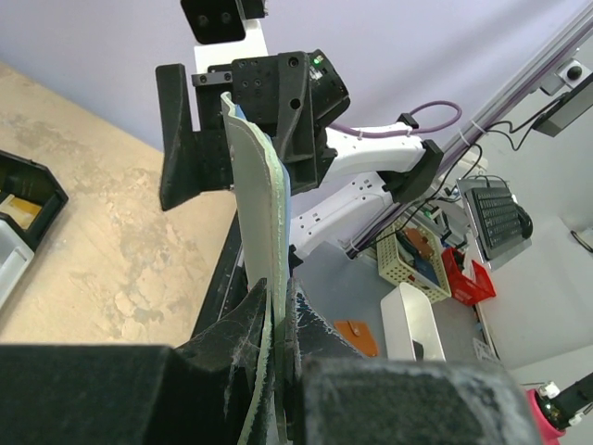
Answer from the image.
What's the camera's distance to point (x=217, y=303)? I need it in m. -> ~0.660 metres.
Can you tell how far point (x=330, y=209) is from the camera? I need it in m. -> ~0.627 metres.
point (x=513, y=248) further from lens than point (x=354, y=232)
Write 1 for yes and 0 for no. -> 0
Could you estimate how far point (x=268, y=171) is from the camera? I need it in m. -> ~0.116 metres.
I'd like the distance from the camera to point (x=468, y=30). I need it in m. -> ~0.675 metres.
distance from camera to point (x=130, y=235)? I need it in m. -> ~0.645 metres.
